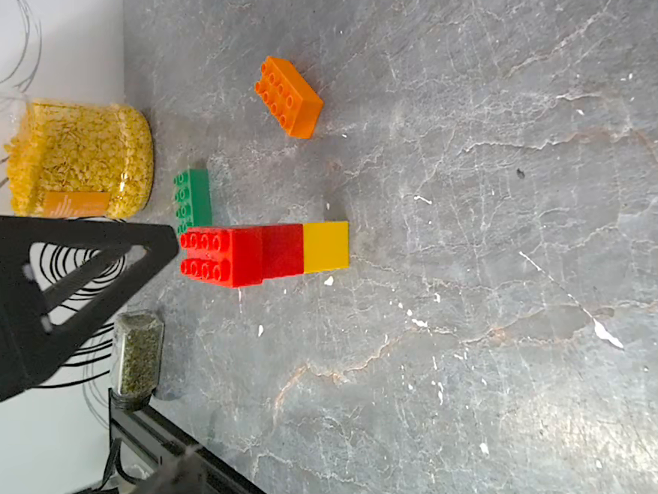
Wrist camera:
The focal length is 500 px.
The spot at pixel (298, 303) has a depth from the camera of 0.44m.
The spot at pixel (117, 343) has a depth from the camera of 0.69m.
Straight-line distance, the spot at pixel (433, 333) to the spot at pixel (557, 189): 0.12m.
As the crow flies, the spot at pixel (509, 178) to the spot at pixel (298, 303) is 0.23m.
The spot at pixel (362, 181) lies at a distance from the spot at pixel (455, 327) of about 0.12m.
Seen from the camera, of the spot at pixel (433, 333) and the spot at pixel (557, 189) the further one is the spot at pixel (433, 333).
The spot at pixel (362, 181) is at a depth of 0.36m.
